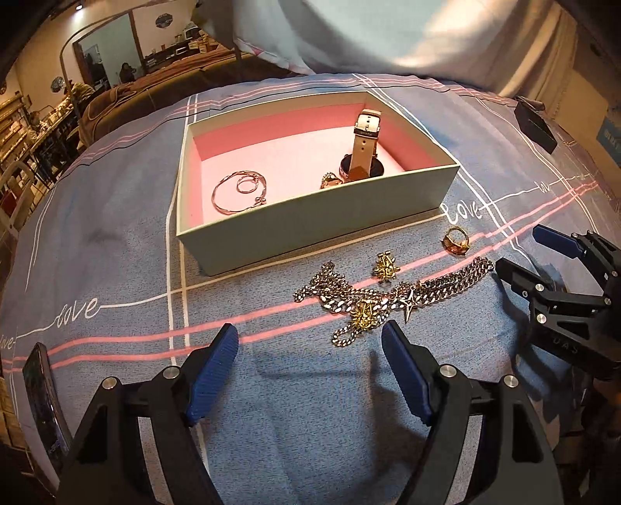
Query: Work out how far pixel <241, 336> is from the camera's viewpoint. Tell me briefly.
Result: It's about 13.7cm away.
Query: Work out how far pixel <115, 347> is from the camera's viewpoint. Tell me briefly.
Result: It's about 12.2cm away.
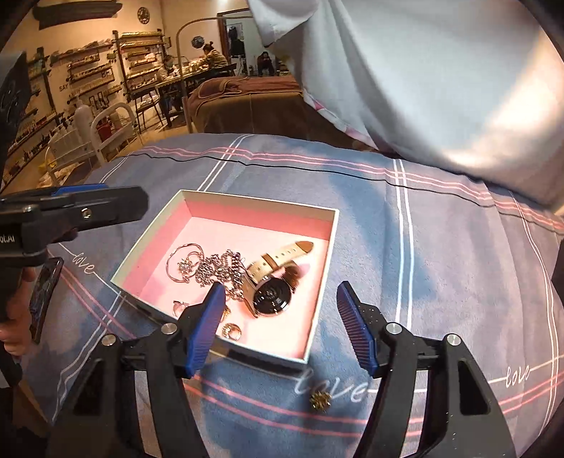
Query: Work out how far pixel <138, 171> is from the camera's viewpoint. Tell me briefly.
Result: It's about 39.3cm away.
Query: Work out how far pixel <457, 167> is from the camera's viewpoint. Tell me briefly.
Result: It's about 31.3cm away.
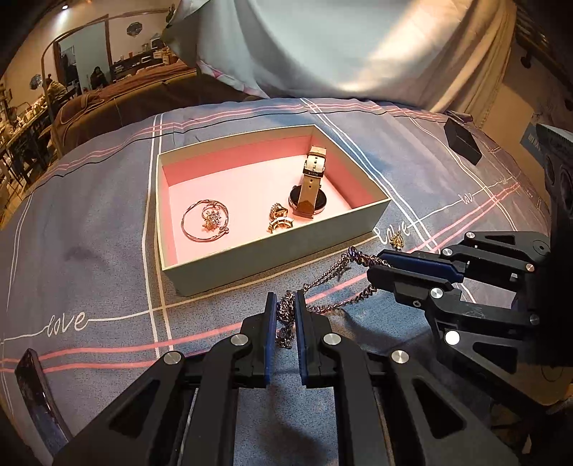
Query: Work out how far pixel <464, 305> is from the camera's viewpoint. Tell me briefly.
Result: It's about 7.7cm away.
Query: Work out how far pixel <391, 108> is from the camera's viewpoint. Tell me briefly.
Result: It's about 47.2cm away.
